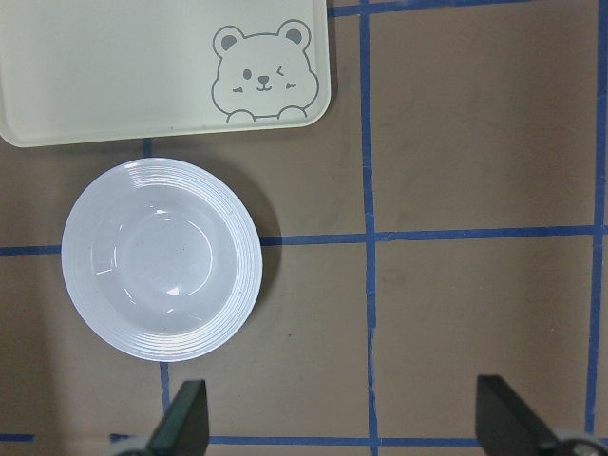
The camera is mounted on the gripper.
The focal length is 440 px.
From this vantage point, how far off is the spot at column 189, row 195?
[a] 30.4 in [b] 18.7 in
Answer:
[b]
What is the distance between the camera and the spot at column 357, row 92?
[a] 11.1 in [b] 18.5 in [c] 4.0 in [d] 6.6 in
Answer:
[b]
Where along the depth axis is the spot at column 550, row 149, counting from the camera?
[a] 9.7 in [b] 18.1 in [c] 5.2 in
Answer:
[b]
how far apart the spot at column 171, row 89 and the spot at column 488, row 164
[a] 80.4 in [b] 13.8 in [c] 24.9 in [d] 44.7 in
Answer:
[b]
